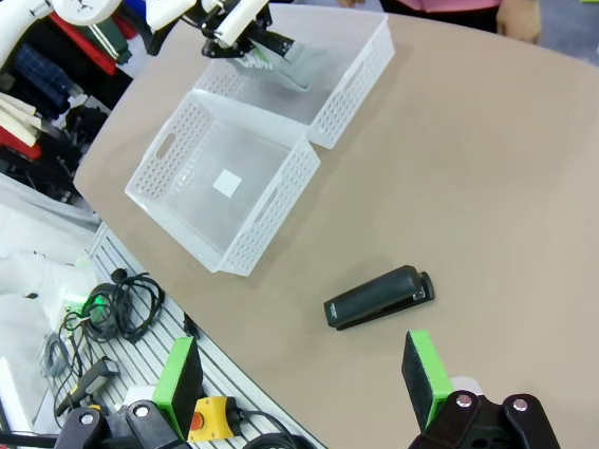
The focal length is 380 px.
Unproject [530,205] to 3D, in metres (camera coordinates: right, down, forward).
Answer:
(0.261, -0.023, 0.379)

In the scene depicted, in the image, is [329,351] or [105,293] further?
[105,293]

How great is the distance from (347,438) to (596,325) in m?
0.301

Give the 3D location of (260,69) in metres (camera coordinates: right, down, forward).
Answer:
(-0.060, -0.241, 0.563)

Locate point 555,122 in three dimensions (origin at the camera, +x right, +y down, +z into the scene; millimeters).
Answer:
(316, -129, 391)

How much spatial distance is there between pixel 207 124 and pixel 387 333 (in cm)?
48.5

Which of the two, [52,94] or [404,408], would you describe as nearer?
[404,408]

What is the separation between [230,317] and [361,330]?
0.626 feet

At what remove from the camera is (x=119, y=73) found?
69.35 inches

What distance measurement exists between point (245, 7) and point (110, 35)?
1574 millimetres

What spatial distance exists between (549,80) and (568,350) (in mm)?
339

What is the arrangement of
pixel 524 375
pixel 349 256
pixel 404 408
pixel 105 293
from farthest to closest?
pixel 105 293
pixel 349 256
pixel 404 408
pixel 524 375

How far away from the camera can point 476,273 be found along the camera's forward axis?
0.386 meters

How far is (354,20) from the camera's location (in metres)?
0.525

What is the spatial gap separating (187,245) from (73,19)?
334 mm

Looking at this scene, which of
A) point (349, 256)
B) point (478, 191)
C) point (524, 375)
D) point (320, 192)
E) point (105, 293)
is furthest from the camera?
point (105, 293)

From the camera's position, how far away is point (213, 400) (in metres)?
0.582

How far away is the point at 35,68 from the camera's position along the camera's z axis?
1.370 m

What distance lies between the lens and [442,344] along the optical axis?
1.238ft

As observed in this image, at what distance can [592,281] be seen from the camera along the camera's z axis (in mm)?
318

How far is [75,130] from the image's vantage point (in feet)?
9.987

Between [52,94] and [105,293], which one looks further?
[52,94]

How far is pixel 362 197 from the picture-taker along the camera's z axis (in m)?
0.485
